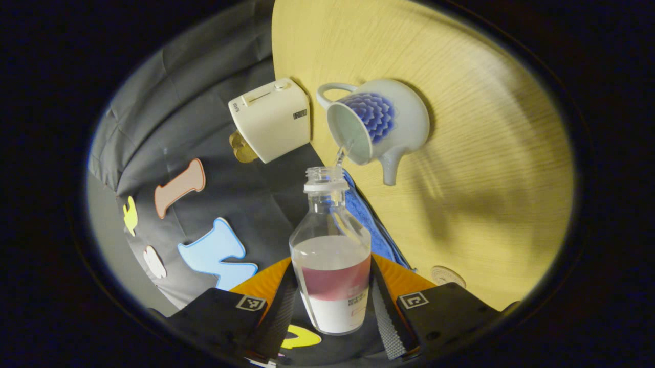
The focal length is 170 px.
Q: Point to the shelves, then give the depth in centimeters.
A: no shelves in view
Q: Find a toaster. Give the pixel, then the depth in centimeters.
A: <271, 120>, 28.5 cm
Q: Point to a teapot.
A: <378, 122>
